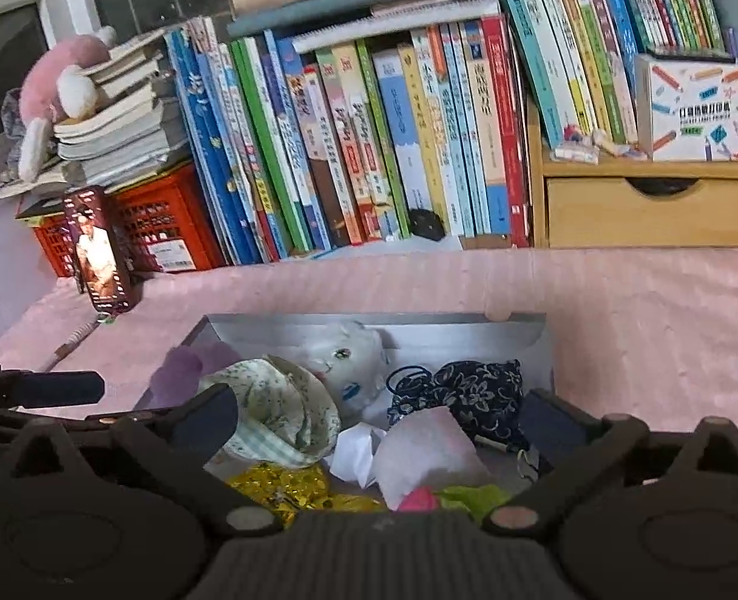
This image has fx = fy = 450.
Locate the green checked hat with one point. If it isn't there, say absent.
column 279, row 409

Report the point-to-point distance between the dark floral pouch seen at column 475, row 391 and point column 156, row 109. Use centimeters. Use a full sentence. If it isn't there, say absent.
The vector from the dark floral pouch seen at column 475, row 391 to point column 156, row 109 has a length of 41.5 cm.

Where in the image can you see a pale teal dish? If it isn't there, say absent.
absent

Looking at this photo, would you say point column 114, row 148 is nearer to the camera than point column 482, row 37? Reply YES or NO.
NO

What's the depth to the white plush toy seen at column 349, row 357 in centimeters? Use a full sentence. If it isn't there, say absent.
The camera sees the white plush toy seen at column 349, row 357 at a depth of 30.6 cm.

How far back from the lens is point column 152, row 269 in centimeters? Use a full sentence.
The depth of point column 152, row 269 is 56.5 cm.

